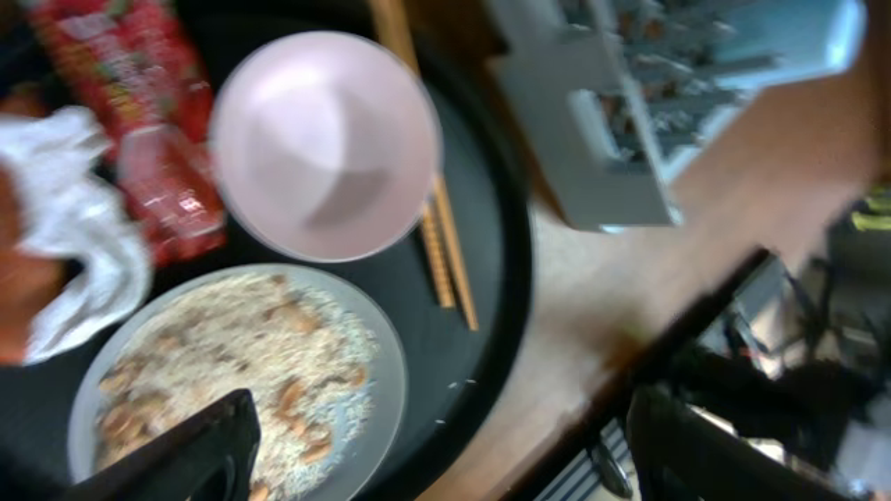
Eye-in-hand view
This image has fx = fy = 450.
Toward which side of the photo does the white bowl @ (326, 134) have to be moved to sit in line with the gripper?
Right
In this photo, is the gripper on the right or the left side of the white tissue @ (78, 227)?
Right
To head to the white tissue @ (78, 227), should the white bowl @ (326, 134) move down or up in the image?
Down
